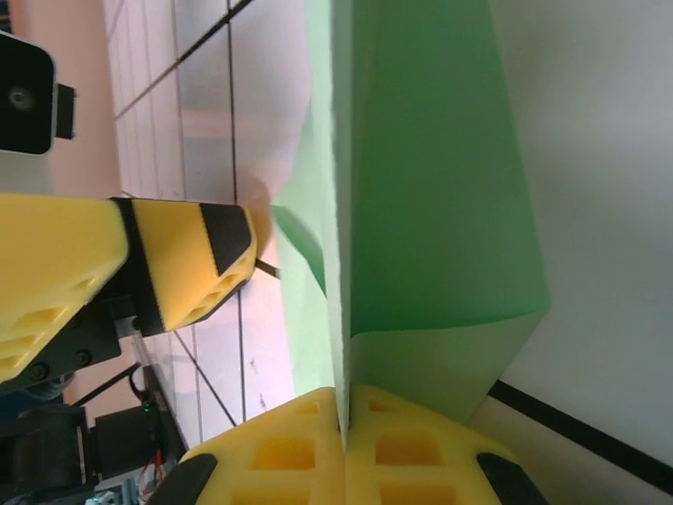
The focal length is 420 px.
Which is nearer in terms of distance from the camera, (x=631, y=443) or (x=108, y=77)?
(x=631, y=443)

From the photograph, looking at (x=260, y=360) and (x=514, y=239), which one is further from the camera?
(x=260, y=360)

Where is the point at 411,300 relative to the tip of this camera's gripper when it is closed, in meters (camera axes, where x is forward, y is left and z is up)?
(-0.006, -0.014, 0.025)

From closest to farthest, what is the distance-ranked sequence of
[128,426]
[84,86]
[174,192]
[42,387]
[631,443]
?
1. [631,443]
2. [42,387]
3. [174,192]
4. [128,426]
5. [84,86]

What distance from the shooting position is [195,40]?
0.22 m

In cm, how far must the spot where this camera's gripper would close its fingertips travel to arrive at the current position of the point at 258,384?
10.6

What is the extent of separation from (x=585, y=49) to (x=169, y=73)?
0.28m

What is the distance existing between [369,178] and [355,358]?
0.04 metres

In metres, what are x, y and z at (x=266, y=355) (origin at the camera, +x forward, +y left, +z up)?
(0.176, 0.029, -0.042)

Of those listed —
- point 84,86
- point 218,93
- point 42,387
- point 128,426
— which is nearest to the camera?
point 42,387

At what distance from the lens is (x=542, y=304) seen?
0.07 meters

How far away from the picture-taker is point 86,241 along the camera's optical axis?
0.315 feet

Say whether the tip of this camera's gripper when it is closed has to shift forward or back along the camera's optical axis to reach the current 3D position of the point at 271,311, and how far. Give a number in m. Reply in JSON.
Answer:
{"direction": "forward", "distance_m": 0.072}

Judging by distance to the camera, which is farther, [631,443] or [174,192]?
[174,192]

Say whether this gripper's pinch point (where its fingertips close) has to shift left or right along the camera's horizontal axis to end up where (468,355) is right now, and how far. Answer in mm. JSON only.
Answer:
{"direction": "right", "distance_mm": 23}

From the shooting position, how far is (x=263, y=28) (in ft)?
0.47

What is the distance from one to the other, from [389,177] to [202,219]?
0.09 m

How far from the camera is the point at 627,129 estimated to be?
0.05m

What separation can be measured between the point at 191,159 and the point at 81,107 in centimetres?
47.4

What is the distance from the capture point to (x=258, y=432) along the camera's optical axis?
70mm

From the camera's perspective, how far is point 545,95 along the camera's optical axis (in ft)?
0.21

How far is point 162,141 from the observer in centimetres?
31.5

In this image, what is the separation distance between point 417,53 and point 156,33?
0.29m

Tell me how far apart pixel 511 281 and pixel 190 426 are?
0.34 meters

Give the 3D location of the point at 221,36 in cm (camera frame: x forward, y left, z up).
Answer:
(18.2, 5.1, 9.7)

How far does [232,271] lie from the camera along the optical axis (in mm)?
163

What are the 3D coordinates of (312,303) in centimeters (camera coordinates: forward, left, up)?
(12.2, 0.7, -1.4)
